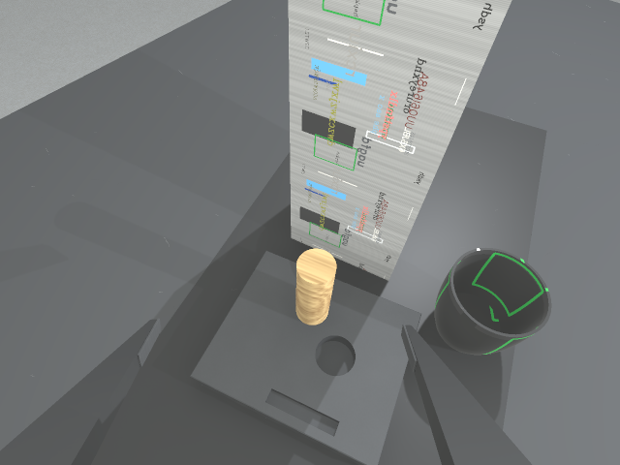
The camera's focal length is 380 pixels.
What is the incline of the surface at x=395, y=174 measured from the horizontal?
around 90 degrees

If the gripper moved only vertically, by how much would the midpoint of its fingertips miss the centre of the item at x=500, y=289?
around 12.5 cm

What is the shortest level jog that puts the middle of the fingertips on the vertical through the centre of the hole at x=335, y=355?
around 3.2 cm

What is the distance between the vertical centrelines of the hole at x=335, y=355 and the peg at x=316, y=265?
around 3.3 cm

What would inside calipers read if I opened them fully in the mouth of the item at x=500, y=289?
around 5.2 cm

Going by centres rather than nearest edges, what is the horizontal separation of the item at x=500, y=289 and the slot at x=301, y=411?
around 12.4 cm

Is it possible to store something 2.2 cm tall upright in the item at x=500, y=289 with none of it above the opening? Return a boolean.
true

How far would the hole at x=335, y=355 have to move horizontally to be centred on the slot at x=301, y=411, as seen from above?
around 3.8 cm

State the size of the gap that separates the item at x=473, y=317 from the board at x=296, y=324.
around 0.8 cm

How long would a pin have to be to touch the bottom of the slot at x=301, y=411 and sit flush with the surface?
around 0.5 cm

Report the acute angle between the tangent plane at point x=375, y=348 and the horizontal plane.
around 0 degrees

